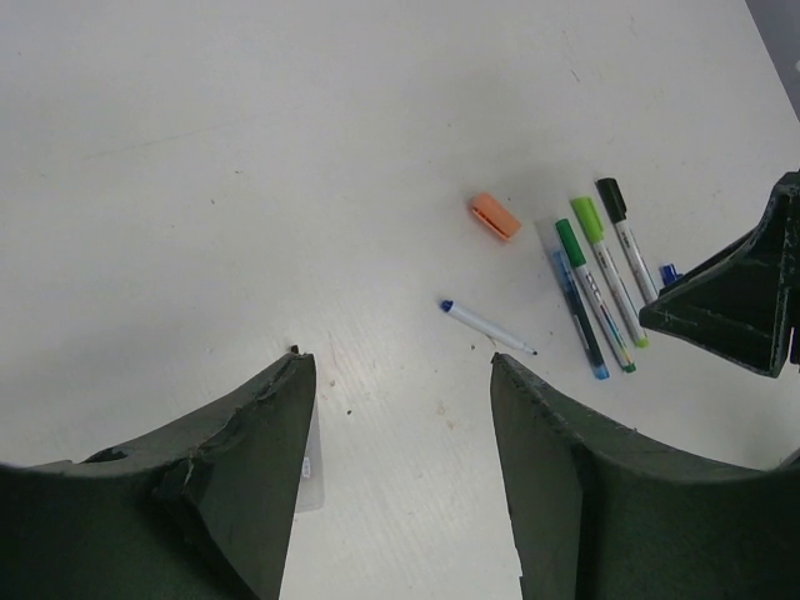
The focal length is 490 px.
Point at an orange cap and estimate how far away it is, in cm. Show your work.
Location: (488, 209)
Endpoints: (475, 198), (514, 234)
Apparent span = sqrt((514 - 475)^2 + (234 - 198)^2) = 53 px
Real span ≈ 4.0 cm
Distance = focal length * real span / apparent span = 490 * 4.0 / 53 = 37.0 cm
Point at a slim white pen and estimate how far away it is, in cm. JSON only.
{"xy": [456, 311], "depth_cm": 36.7}
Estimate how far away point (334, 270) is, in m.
0.344
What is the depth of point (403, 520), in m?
0.333
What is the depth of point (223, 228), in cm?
32.2
